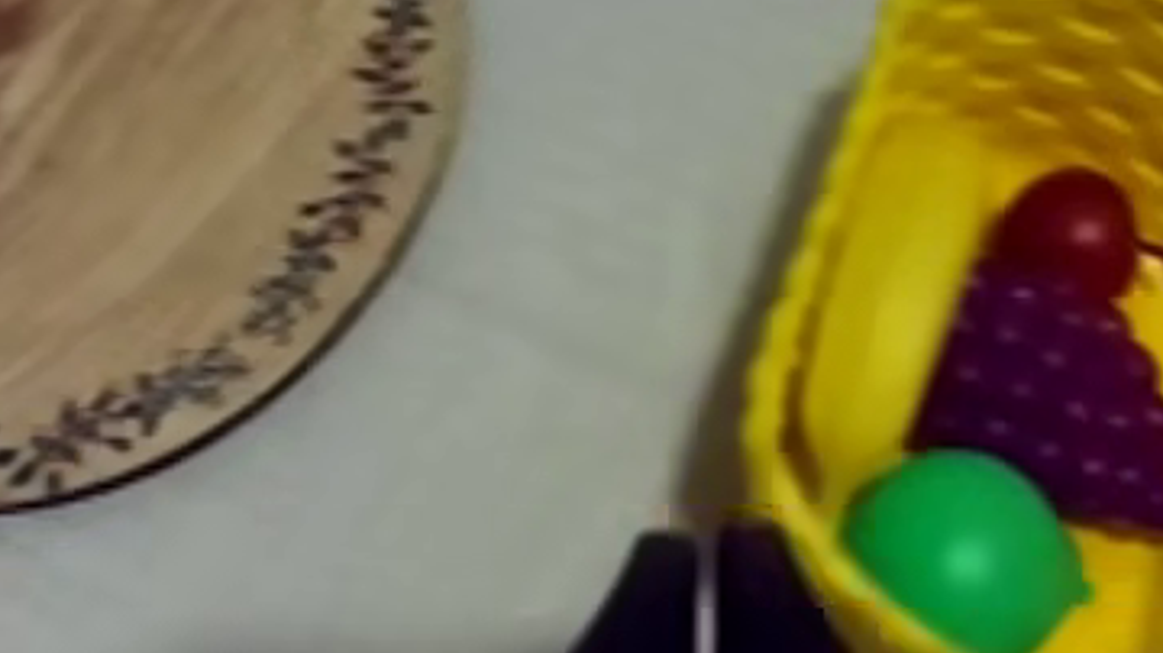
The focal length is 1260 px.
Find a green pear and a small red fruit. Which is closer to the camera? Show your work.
Green pear: at (967, 557), depth ≈ 30.8 cm
Small red fruit: at (1064, 227), depth ≈ 37.5 cm
Depths: 30.8 < 37.5
Answer: green pear
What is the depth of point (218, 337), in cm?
32.8
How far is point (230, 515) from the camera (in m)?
0.319
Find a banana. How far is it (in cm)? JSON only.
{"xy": [890, 292], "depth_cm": 33.2}
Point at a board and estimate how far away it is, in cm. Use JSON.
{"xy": [40, 98], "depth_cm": 35.0}
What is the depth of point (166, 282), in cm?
33.4
